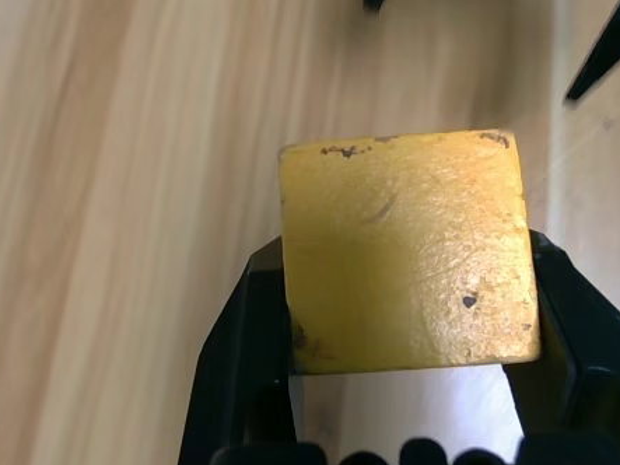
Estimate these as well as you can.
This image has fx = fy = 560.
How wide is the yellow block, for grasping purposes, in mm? The width across the yellow block works out to 44 millimetres.
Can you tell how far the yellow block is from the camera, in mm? The distance from the camera to the yellow block is 99 millimetres.
